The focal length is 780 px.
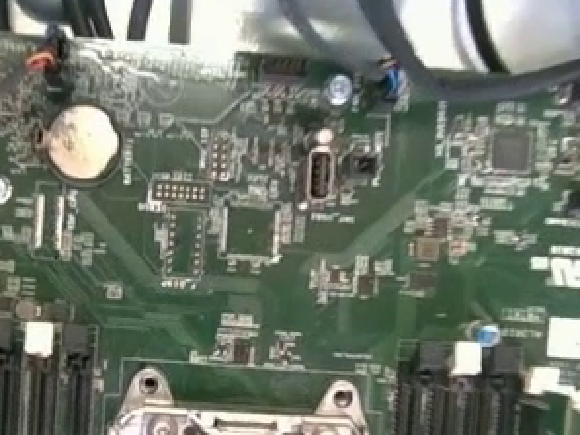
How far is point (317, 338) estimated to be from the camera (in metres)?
0.23

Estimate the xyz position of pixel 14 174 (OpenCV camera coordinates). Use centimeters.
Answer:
(-7.9, -1.3, 21.8)

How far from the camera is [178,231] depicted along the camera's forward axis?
0.733 feet

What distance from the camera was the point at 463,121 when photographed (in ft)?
0.79

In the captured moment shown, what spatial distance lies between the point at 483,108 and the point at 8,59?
0.14 meters

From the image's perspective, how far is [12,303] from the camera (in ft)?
0.70

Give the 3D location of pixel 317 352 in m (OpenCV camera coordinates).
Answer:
(0.008, 0.039, 0.226)

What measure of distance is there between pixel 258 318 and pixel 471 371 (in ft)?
0.20

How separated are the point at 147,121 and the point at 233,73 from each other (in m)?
0.03

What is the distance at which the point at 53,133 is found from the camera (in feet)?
0.71

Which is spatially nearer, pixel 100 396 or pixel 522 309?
pixel 100 396

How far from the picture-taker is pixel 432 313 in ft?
0.76

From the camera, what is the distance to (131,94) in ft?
0.74

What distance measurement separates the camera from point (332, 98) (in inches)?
9.19

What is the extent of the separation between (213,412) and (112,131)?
0.276ft

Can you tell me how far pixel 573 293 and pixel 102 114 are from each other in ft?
0.48

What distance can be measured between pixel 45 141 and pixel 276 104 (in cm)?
6.7

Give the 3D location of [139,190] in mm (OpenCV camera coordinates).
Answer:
(-43, -8, 223)

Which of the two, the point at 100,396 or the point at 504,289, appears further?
the point at 504,289

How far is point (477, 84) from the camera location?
229 mm

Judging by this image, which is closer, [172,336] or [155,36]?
[172,336]
